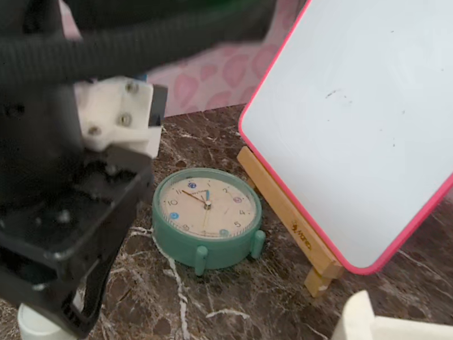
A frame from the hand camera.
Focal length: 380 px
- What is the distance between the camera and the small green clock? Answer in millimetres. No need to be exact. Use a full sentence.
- The estimated depth of the small green clock from the camera is 421 mm.
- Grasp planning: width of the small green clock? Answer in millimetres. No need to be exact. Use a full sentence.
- To fit around the small green clock, the fingers should spread 127 mm.
